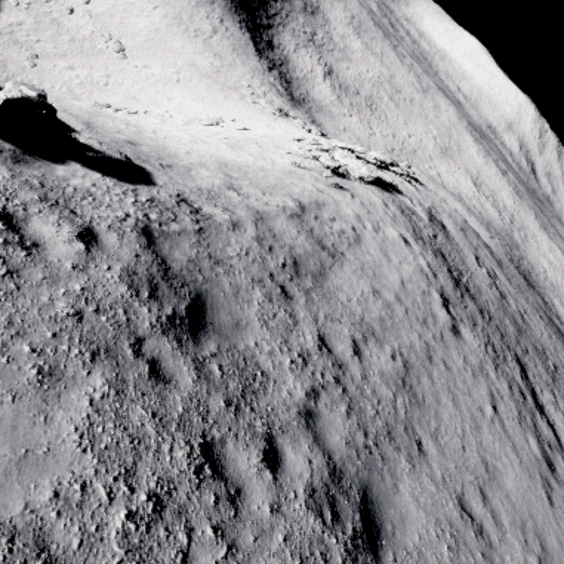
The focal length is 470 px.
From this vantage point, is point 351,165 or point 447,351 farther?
point 351,165

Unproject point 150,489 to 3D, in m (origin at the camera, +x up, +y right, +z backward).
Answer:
(-2.27, -1.44, -5.02)

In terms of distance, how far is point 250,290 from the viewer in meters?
8.98

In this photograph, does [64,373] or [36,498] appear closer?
[36,498]

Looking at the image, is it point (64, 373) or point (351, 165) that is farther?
point (351, 165)

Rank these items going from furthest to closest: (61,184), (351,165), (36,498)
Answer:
(351,165) → (61,184) → (36,498)

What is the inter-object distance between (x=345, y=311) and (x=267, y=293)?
253 cm

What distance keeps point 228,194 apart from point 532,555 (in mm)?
10547

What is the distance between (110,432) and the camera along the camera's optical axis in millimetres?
5142

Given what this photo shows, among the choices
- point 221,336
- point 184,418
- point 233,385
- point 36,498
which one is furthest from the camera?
point 221,336

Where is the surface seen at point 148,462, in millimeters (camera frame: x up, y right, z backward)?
(-2050, -1505, -5217)

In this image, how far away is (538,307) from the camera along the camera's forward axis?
97.1 ft

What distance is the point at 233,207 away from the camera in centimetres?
1114

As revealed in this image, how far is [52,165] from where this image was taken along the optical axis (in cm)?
863

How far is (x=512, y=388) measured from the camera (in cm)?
1551

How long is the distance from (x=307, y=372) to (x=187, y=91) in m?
47.1

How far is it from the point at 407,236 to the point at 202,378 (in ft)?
47.3

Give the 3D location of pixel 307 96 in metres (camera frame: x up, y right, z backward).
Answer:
(27.77, 3.77, -73.53)

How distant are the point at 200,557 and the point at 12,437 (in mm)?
2299

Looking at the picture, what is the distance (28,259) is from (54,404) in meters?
2.02

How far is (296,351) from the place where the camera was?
28.2 ft

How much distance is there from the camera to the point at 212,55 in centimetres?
5921

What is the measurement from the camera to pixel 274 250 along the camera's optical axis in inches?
424
